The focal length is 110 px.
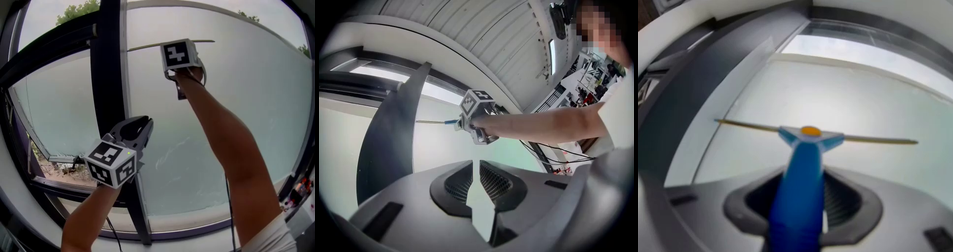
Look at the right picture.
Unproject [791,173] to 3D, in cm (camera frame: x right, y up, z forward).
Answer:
(-0.4, -4.0, 9.0)

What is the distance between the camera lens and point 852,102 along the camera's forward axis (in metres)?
0.191

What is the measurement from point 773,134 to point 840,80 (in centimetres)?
18.1

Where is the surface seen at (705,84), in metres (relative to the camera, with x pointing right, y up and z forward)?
(-0.148, 0.062, 0.145)

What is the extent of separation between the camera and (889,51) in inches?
13.65

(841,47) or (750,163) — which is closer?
(750,163)

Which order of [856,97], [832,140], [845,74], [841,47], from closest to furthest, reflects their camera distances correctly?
[832,140], [856,97], [845,74], [841,47]

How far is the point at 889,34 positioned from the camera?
372mm

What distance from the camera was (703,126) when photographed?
162mm

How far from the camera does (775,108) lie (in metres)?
0.203

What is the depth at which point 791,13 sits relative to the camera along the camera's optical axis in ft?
0.966

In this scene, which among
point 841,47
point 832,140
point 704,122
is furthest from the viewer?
point 841,47

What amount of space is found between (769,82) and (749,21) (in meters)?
0.147

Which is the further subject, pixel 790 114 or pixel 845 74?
pixel 845 74

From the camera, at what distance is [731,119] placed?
0.201 meters

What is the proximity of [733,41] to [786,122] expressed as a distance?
0.187 m

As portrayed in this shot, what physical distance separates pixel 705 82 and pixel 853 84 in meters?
0.283

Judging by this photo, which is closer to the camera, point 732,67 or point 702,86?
point 702,86

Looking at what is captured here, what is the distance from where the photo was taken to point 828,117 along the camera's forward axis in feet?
0.601

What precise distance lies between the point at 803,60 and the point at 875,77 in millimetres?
191

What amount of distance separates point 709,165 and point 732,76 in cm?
17.2

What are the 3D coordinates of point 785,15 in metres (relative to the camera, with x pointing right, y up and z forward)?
(-0.039, 0.377, 0.267)

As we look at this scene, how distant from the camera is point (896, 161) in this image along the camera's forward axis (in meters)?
0.135
